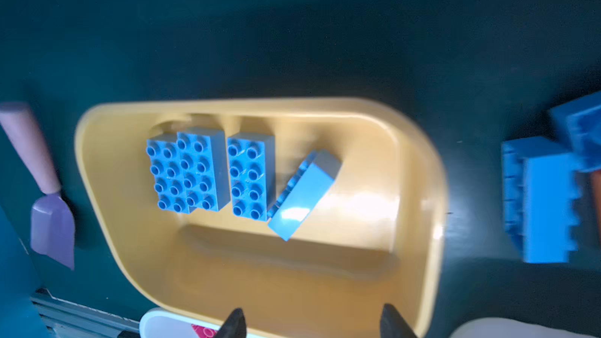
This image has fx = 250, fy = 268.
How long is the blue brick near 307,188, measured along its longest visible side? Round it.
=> 7cm.
